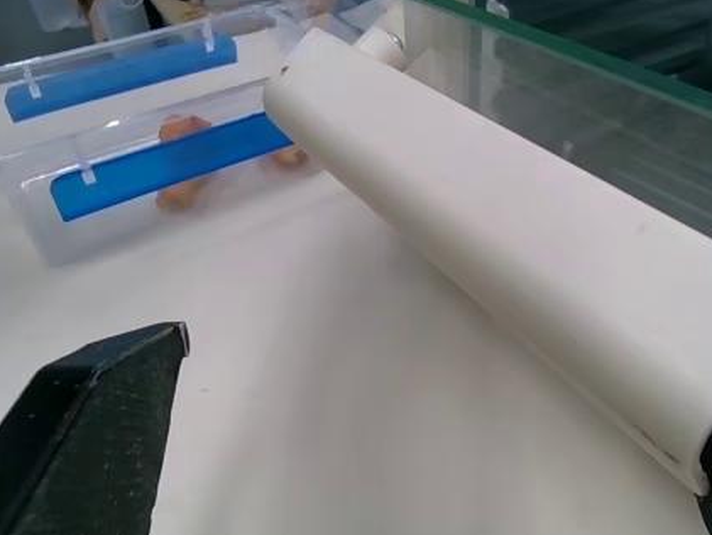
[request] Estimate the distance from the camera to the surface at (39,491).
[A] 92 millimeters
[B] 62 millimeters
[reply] B
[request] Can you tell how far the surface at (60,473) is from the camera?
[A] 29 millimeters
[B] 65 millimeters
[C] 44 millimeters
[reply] B
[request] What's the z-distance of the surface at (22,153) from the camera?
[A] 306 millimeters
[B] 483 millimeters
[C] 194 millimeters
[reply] A
